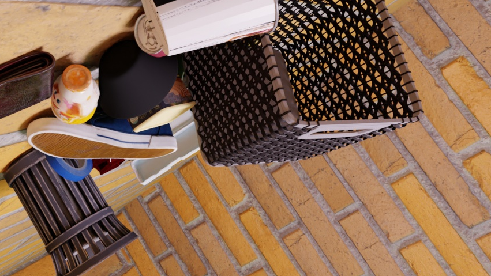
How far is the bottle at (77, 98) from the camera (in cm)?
68.6
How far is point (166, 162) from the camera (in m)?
1.255
